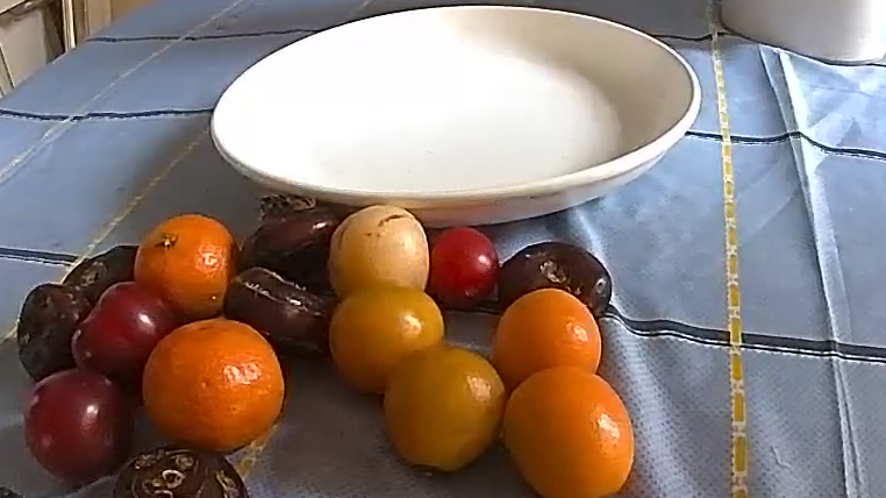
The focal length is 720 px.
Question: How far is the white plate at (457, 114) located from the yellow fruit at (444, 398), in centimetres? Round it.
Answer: 24 centimetres.

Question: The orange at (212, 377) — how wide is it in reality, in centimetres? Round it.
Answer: 5 centimetres.

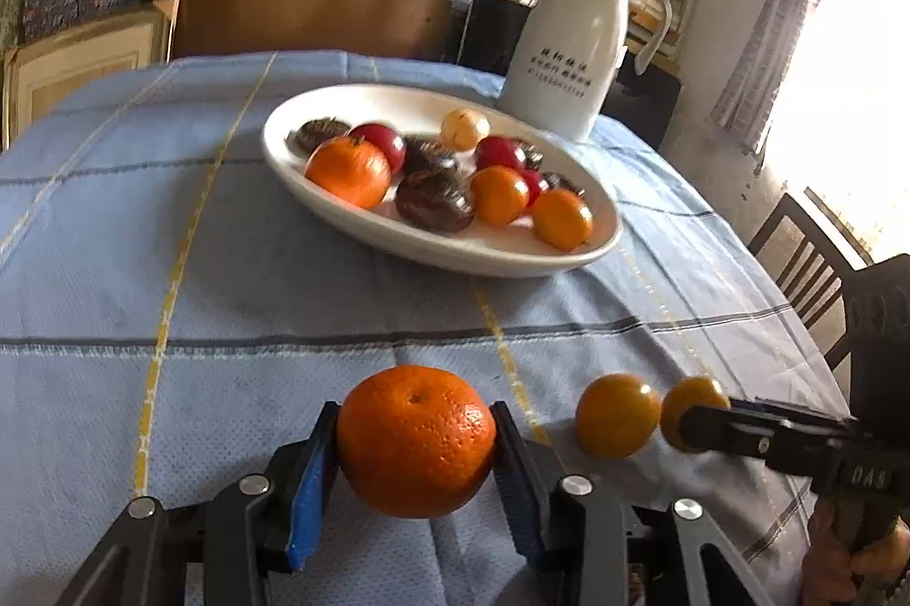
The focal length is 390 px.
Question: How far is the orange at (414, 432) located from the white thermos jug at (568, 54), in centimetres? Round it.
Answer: 49 centimetres.

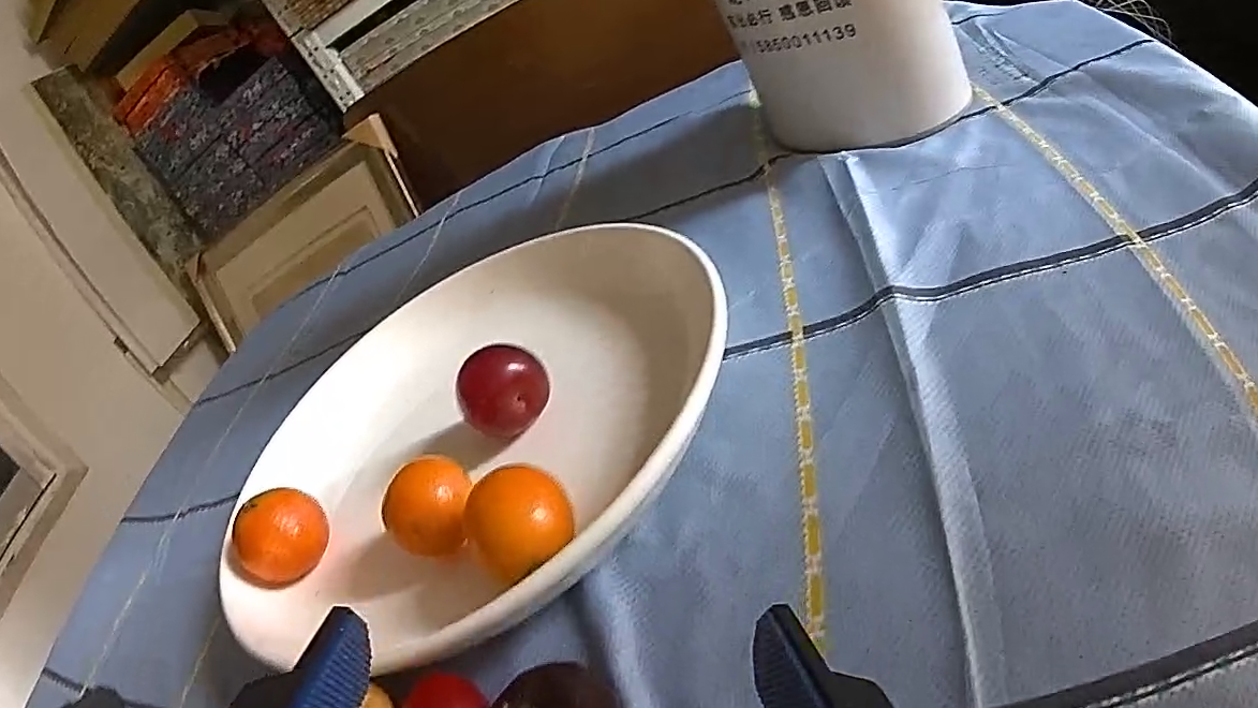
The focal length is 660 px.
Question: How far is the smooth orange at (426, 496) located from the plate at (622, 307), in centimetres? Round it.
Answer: 14 centimetres.

